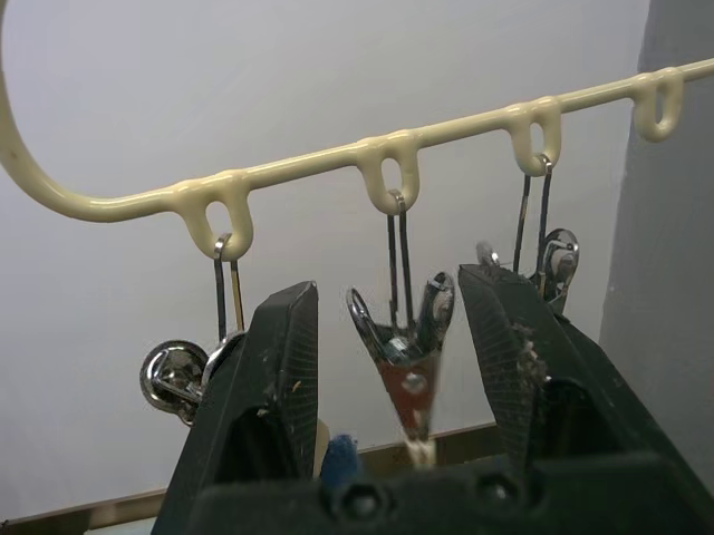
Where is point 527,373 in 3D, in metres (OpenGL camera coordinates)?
(0.025, -0.017, -0.067)

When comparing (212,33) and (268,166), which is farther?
(212,33)

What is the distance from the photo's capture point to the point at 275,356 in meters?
0.073

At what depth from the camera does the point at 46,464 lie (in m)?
0.814

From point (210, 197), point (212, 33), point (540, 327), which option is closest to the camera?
point (540, 327)

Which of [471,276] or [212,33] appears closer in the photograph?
[471,276]

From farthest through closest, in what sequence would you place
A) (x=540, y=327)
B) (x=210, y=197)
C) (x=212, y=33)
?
(x=212, y=33)
(x=210, y=197)
(x=540, y=327)

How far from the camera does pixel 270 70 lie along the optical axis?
65.3cm

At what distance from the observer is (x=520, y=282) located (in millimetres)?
86

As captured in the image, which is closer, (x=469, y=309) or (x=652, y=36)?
(x=469, y=309)

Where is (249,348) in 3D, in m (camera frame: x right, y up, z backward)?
(-0.019, -0.015, -0.075)

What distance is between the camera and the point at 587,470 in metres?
0.056

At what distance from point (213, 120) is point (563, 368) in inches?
27.45

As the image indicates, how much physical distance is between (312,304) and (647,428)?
7.3 cm

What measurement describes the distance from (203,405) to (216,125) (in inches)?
26.70

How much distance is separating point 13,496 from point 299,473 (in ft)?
3.580

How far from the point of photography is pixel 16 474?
0.811 metres

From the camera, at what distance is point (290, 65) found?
2.142ft

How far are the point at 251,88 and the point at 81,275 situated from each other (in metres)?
0.410

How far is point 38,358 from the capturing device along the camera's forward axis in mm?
735

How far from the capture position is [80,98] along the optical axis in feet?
2.064

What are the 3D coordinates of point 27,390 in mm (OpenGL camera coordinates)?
(-587, -223, -752)

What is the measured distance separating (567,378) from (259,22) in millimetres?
695
